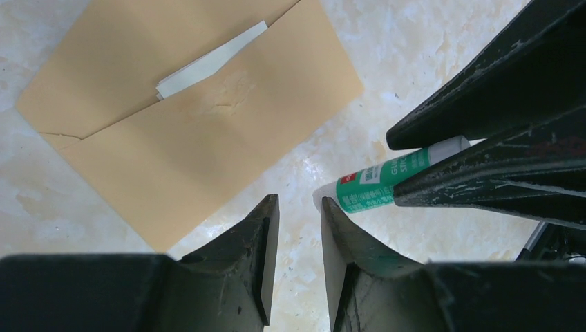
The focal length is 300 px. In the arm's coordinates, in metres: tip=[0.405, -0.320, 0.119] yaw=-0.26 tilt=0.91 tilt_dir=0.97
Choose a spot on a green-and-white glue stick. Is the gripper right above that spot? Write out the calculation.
Green-and-white glue stick: at (361, 191)
Where the gripper would land: (248, 186)
Offset right in the image ≈ 0.020 m
Offset up in the image ≈ 0.009 m
Image right, in the arm's axes = (cos(yaw), sin(yaw)) = (cos(-0.26), sin(-0.26)) = (0.966, -0.257)
Image up, in the arm's axes = (-sin(yaw), cos(yaw)) = (0.257, 0.966)
Move = offset right * image right + offset up * image up = 0.020 * (0.966, -0.257) + 0.009 * (0.257, 0.966) = (0.022, 0.004) m
Target = tip + move = (0.405, -0.320) + (0.022, 0.004) = (0.427, -0.316) m
Distance to move = sqrt(0.022^2 + 0.004^2) = 0.022 m
Lined up (within 0.02 m)? 0.022 >= 0.02, so no
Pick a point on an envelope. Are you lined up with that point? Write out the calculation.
Envelope: at (169, 160)
Where the gripper would land: (248, 186)
Offset right in the image ≈ -0.058 m
Offset up in the image ≈ 0.021 m
Image right, in the arm's axes = (cos(yaw), sin(yaw)) = (cos(-0.26), sin(-0.26)) = (0.966, -0.257)
Image up, in the arm's axes = (-sin(yaw), cos(yaw)) = (0.257, 0.966)
Move = offset right * image right + offset up * image up = -0.058 * (0.966, -0.257) + 0.021 * (0.257, 0.966) = (-0.051, 0.035) m
Target = tip + move = (0.405, -0.320) + (-0.051, 0.035) = (0.354, -0.285) m
Distance to move = sqrt((-0.051)^2 + 0.035^2) = 0.062 m
Lined up (within 0.02 m)? 0.062 >= 0.02, so no
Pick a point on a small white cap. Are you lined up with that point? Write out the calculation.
Small white cap: at (450, 146)
Where the gripper would land: (248, 186)
Offset right in the image ≈ 0.029 m
Offset up in the image ≈ 0.027 m
Image right, in the arm's axes = (cos(yaw), sin(yaw)) = (cos(-0.26), sin(-0.26)) = (0.966, -0.257)
Image up, in the arm's axes = (-sin(yaw), cos(yaw)) = (0.257, 0.966)
Move = offset right * image right + offset up * image up = 0.029 * (0.966, -0.257) + 0.027 * (0.257, 0.966) = (0.035, 0.019) m
Target = tip + move = (0.405, -0.320) + (0.035, 0.019) = (0.440, -0.301) m
Distance to move = sqrt(0.035^2 + 0.019^2) = 0.040 m
Lined up (within 0.02 m)? 0.040 >= 0.02, so no
